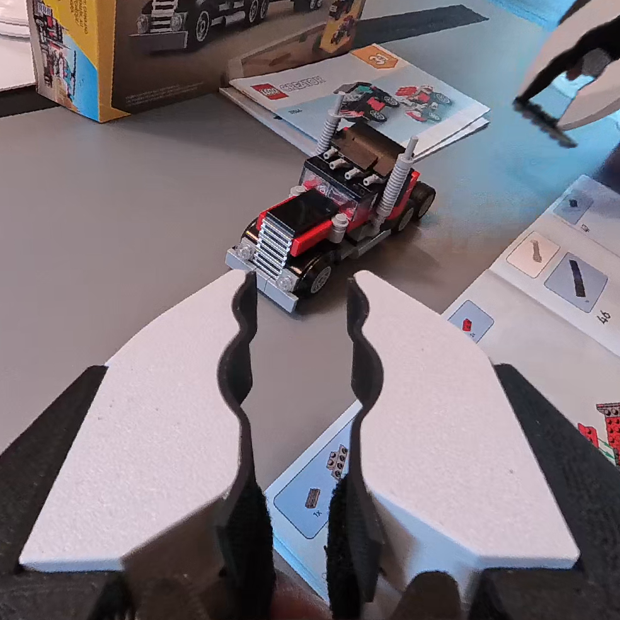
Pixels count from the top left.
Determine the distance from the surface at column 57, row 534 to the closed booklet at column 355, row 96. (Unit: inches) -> Approximately 15.4 in.
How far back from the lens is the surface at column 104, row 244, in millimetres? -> Approximately 225 mm.
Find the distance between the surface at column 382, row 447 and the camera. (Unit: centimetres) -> Approximately 7.7 cm.
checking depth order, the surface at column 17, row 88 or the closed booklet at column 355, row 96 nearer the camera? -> The surface at column 17, row 88.
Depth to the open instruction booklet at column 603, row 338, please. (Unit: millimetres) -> Approximately 273 mm.
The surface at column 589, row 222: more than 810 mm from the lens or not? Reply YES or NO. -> NO.
